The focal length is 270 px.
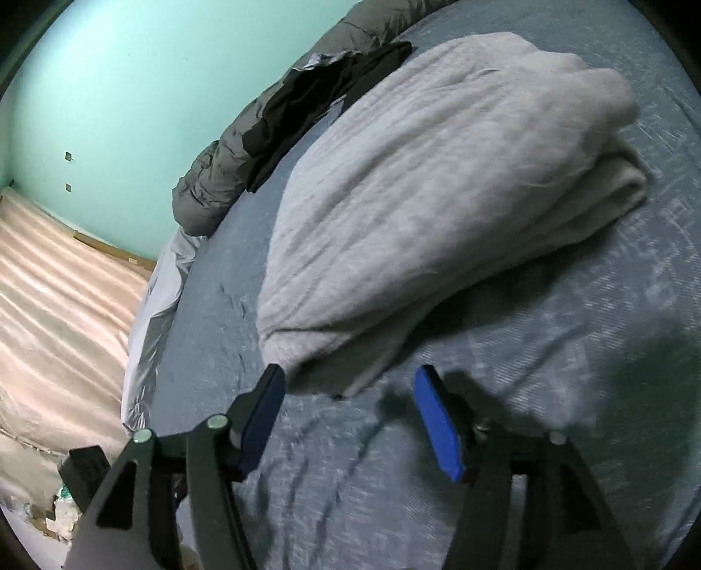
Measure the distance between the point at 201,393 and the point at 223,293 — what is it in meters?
0.196

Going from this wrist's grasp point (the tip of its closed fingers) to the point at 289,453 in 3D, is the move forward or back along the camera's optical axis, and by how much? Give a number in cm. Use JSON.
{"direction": "forward", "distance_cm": 6.0}

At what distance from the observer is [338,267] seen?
115mm

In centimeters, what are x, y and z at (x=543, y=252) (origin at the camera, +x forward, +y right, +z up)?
(10.3, 9.3, 2.2)

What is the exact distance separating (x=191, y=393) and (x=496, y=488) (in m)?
0.502

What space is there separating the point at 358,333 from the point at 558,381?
0.331 feet

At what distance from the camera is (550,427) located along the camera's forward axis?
8.2cm

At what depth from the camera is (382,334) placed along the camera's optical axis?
0.141 metres

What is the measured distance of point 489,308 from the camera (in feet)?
0.416

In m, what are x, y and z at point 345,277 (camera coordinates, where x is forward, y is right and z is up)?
(0.111, -0.002, 0.009)

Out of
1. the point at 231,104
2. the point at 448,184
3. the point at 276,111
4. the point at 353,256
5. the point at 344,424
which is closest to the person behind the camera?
the point at 448,184

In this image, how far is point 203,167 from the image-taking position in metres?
0.843

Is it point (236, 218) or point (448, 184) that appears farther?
point (236, 218)

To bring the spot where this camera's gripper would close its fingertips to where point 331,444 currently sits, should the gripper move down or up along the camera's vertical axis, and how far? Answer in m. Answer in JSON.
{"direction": "down", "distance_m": 0.064}

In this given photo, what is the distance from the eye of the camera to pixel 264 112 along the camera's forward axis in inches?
20.39

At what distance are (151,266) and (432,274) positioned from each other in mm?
2095

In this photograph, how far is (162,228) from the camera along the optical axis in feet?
4.463

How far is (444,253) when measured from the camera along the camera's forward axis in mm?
88

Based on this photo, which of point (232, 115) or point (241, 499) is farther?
point (232, 115)

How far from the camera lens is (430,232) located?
0.088 meters

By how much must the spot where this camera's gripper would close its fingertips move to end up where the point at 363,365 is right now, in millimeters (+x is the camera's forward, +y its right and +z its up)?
(25, 7, -2)

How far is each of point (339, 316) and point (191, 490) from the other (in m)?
0.091

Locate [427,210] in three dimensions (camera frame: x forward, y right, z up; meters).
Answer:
(0.087, 0.027, 0.031)

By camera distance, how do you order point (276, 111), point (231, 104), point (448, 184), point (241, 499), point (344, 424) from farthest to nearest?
point (231, 104), point (276, 111), point (241, 499), point (344, 424), point (448, 184)

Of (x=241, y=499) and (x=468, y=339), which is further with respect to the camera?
(x=241, y=499)

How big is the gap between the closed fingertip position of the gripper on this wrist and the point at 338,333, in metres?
0.021

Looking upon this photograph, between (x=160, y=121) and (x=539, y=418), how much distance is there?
4.983 feet
